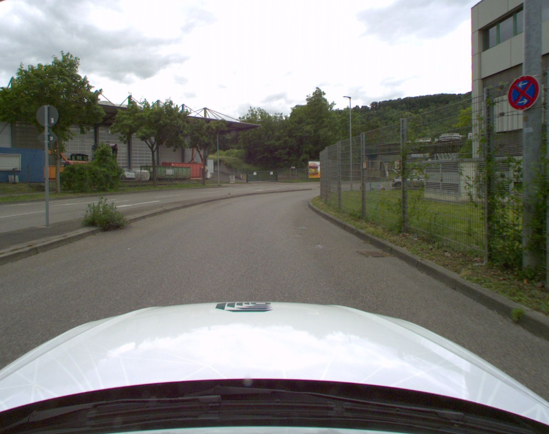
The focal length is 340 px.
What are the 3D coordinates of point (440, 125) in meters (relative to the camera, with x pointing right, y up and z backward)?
(2.86, 1.59, -6.05)

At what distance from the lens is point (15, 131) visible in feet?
118

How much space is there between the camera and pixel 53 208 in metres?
14.8

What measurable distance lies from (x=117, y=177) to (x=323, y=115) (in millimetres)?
42289

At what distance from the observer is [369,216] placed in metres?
9.60

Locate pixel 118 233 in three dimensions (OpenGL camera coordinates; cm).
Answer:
(-412, -42, -858)

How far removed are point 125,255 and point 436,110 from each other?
247 inches

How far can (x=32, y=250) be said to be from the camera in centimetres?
617

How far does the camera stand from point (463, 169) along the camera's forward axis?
220 inches

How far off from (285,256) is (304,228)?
10.6 feet

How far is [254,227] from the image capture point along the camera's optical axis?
9827mm

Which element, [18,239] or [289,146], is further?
[289,146]

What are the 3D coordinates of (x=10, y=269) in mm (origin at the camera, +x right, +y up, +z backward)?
(-4366, -865, -5264)

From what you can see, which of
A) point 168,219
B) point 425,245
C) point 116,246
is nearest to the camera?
point 425,245

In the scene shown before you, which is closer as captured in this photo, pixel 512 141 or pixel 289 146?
pixel 512 141

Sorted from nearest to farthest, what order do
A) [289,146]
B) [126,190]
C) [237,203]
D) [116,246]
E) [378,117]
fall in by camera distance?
[116,246]
[237,203]
[126,190]
[289,146]
[378,117]

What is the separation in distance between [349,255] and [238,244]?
92.9 inches

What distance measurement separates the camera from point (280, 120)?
215 feet

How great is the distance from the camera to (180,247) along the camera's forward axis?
7104 millimetres

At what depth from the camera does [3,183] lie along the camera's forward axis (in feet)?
83.3

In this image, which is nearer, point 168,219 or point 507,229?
point 507,229

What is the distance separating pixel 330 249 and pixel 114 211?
19.2ft

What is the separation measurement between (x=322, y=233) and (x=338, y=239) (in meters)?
0.72
